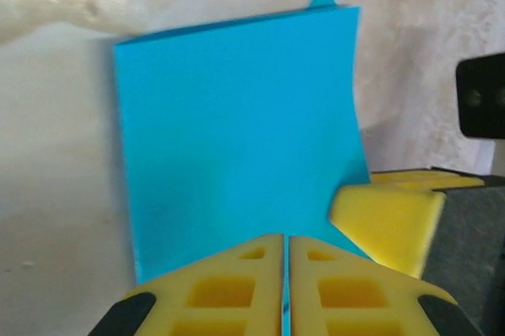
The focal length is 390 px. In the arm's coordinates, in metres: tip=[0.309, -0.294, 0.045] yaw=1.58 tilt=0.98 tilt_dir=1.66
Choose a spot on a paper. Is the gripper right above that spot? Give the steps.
Paper: at (233, 139)
Where the gripper would land: (210, 216)
Offset right in the image: about 0.010 m
Offset up in the image: about 0.019 m
Image right, in the arm's axes = (cos(yaw), sin(yaw)) = (cos(1.58), sin(1.58)) = (-0.009, 1.000)
Image up, in the arm's axes = (-sin(yaw), cos(yaw)) = (-1.000, -0.009)
Move = offset right * image right + offset up * image up = 0.010 * (-0.009, 1.000) + 0.019 * (-1.000, -0.009) = (-0.019, 0.010) m
Target = tip + move = (0.309, -0.294) + (-0.019, 0.010) = (0.290, -0.284) m
Length of the move = sqrt((-0.019)^2 + 0.010^2) = 0.021 m
Lined up (within 0.02 m)? 0.021 >= 0.02, so no
